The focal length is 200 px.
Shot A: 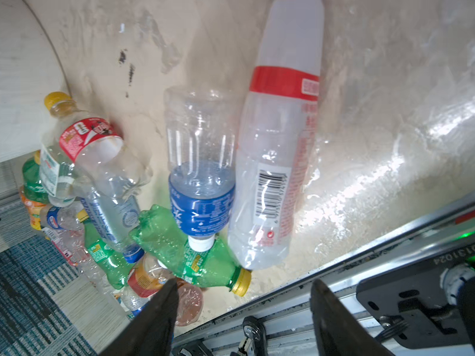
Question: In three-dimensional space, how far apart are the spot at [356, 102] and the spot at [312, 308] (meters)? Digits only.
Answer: 0.125

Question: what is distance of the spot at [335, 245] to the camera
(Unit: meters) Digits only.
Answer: 0.190

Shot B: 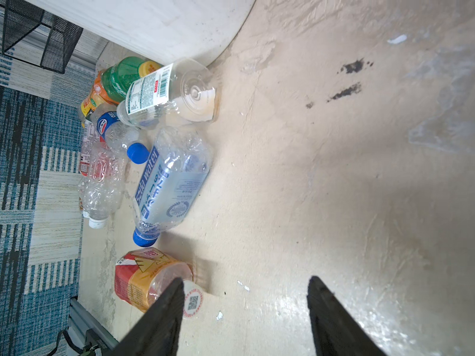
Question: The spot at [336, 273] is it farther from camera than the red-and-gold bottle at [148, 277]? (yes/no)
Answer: No

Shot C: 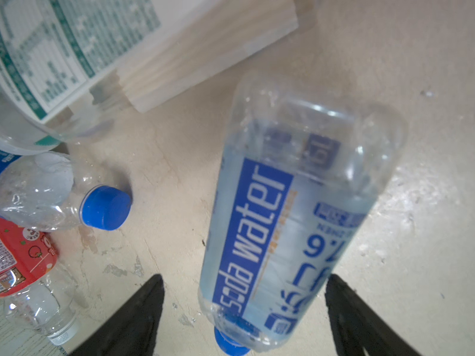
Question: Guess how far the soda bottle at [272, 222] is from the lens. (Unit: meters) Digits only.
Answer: 0.070

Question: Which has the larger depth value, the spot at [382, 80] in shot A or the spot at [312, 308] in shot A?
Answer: spot at [382, 80] in shot A

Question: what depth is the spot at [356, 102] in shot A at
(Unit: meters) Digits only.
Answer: 0.137

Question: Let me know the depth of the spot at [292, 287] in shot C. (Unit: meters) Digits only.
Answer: 0.078

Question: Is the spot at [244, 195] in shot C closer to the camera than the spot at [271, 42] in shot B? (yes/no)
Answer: Yes

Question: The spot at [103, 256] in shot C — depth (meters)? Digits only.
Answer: 0.231

